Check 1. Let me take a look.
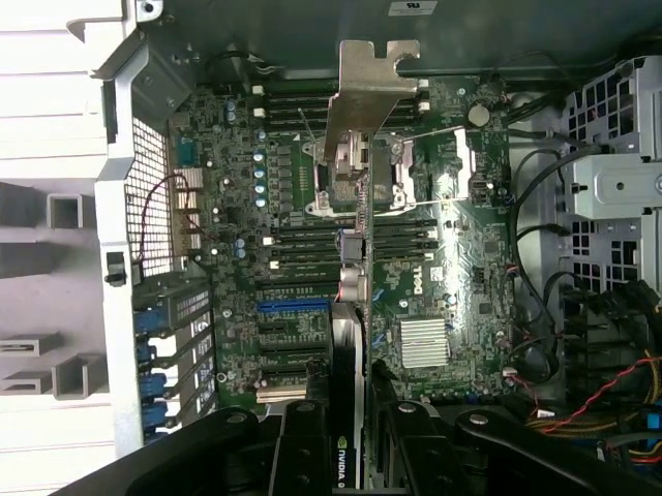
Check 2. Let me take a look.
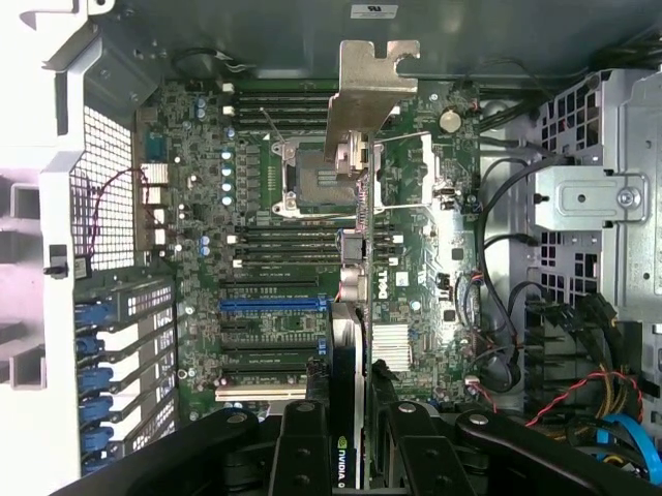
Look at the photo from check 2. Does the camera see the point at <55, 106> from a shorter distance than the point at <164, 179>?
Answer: Yes.
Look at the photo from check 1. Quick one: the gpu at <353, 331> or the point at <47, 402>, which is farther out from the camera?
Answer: The point at <47, 402>.
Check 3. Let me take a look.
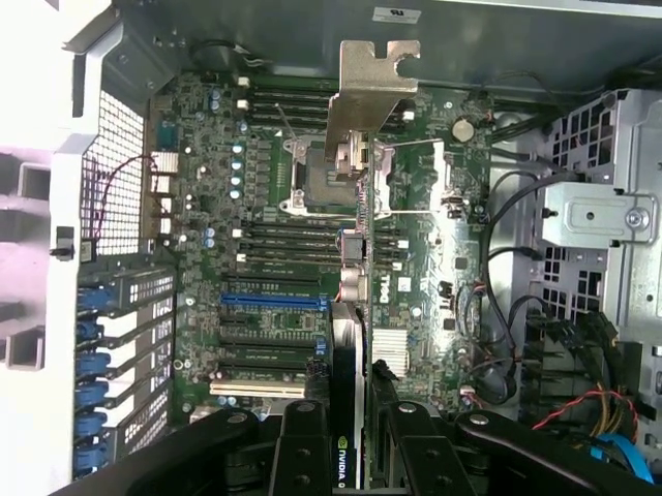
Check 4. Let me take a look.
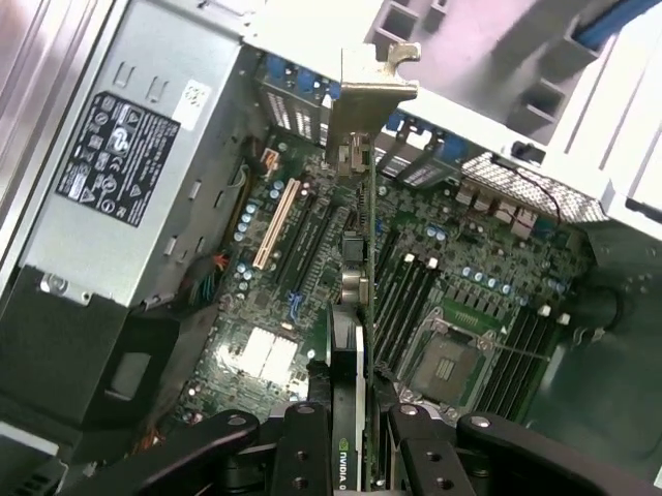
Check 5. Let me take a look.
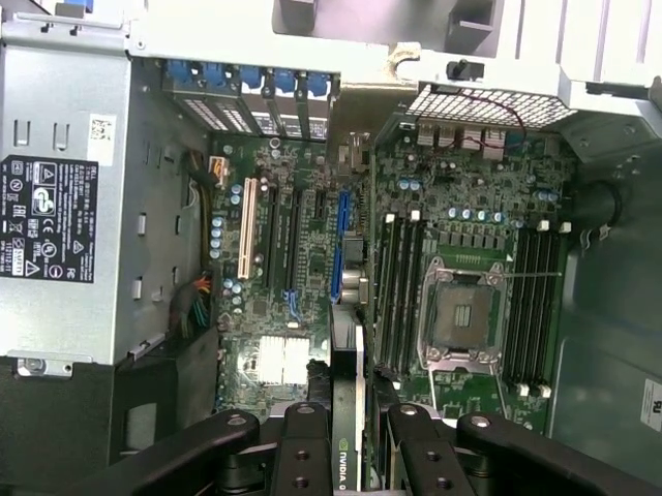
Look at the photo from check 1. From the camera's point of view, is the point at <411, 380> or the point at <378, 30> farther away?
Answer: The point at <411, 380>.
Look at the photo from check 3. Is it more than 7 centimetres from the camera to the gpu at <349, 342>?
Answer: Yes.
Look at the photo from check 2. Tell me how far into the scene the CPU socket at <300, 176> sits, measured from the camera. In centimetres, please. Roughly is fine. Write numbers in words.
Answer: Thirty-seven centimetres.
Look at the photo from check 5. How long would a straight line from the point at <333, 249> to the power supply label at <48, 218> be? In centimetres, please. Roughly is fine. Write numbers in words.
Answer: Twenty-one centimetres.
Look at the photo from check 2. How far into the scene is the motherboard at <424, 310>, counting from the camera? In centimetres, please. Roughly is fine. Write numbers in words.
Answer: Thirty-eight centimetres.
